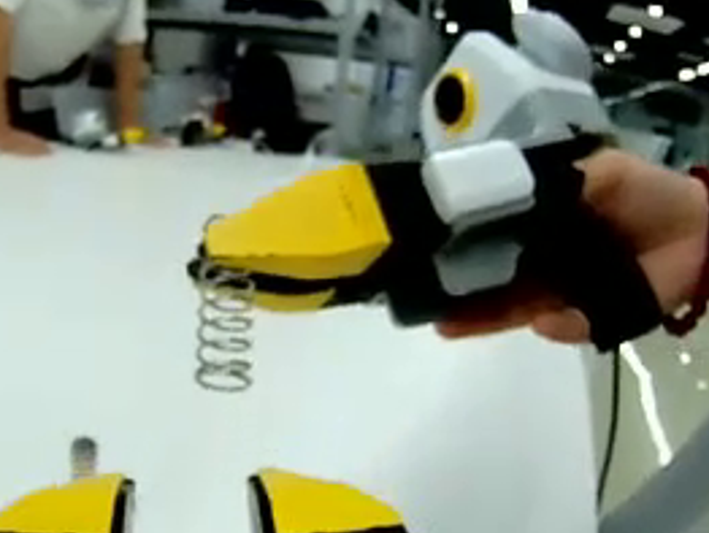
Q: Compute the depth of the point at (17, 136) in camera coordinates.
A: 107.0 cm, roughly.
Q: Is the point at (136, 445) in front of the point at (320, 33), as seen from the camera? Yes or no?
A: Yes
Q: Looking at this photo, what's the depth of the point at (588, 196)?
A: Approximately 20.9 cm.
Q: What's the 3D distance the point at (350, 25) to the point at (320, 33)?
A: Roughly 25.3 cm in a straight line.
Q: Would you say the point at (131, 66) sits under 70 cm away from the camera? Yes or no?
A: No
